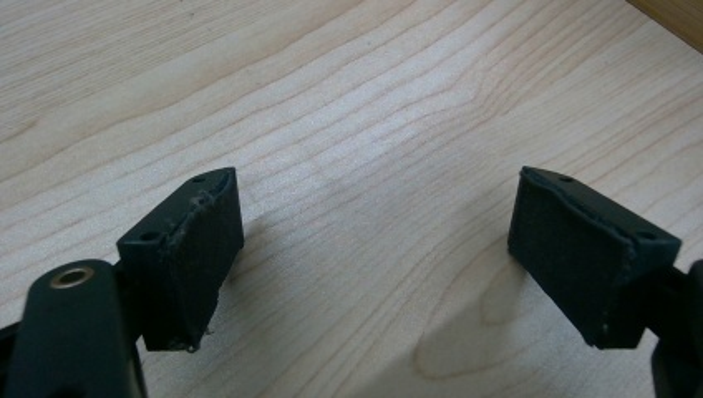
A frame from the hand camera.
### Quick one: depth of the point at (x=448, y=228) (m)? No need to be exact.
The distance from the camera to the point at (x=448, y=228) is 0.10 m.

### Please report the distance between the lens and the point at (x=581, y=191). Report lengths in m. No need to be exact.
The point at (x=581, y=191) sits 0.07 m from the camera.

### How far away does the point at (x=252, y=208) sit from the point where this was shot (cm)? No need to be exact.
The point at (x=252, y=208) lies at roughly 10 cm from the camera.

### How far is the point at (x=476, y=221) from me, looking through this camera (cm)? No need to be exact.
The camera sees the point at (x=476, y=221) at a depth of 10 cm.

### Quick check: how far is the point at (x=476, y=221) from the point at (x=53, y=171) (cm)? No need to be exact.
distance from the point at (x=476, y=221) to the point at (x=53, y=171) is roughly 13 cm

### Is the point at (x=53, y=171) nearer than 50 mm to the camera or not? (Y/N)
N

